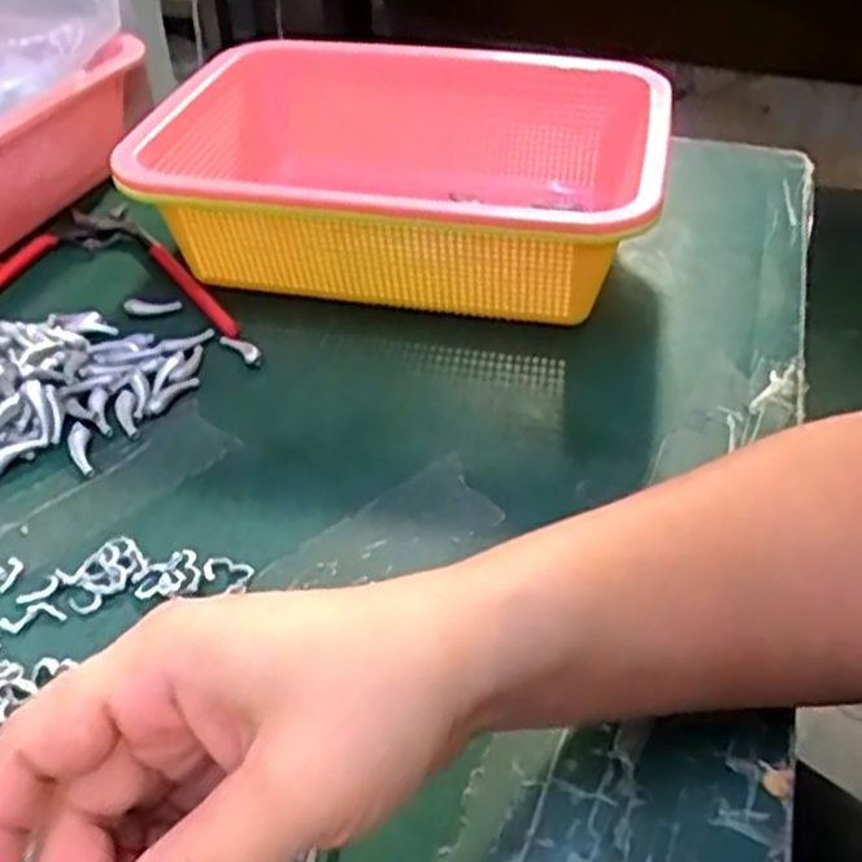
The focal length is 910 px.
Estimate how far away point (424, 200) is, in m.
0.458
